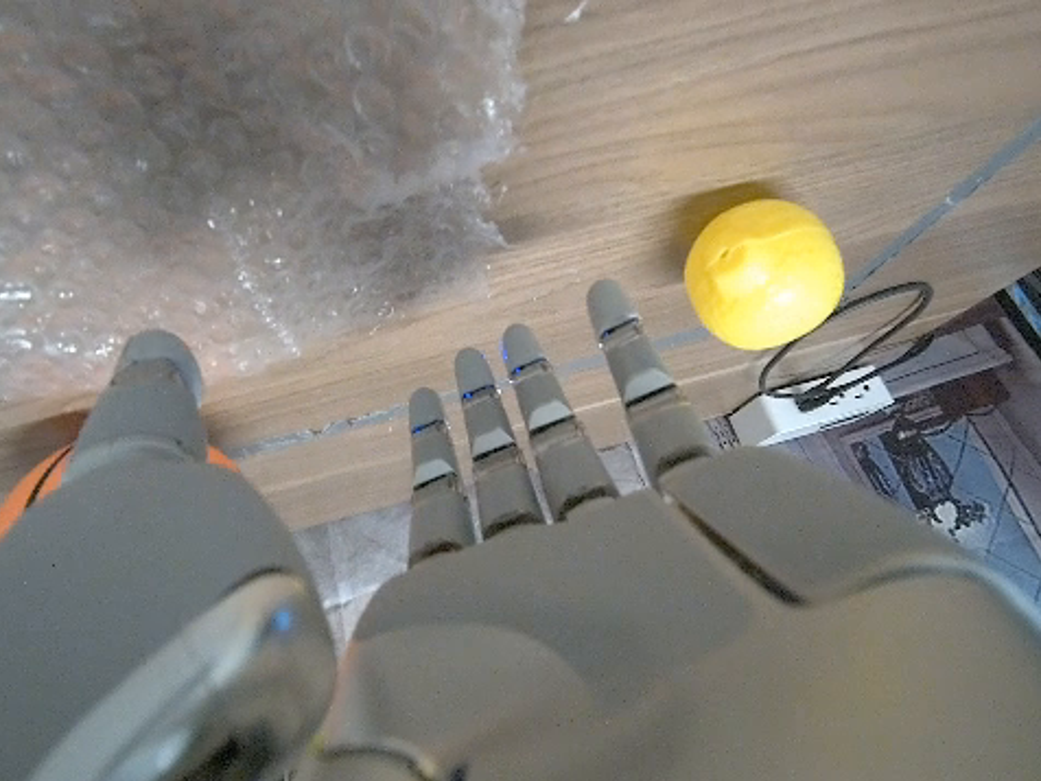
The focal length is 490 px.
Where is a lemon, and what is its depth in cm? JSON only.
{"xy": [764, 272], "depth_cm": 20.0}
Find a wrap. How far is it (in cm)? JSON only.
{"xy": [92, 178], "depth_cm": 13.7}
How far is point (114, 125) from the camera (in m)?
0.13
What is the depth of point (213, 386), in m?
0.25
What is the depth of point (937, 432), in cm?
56.9
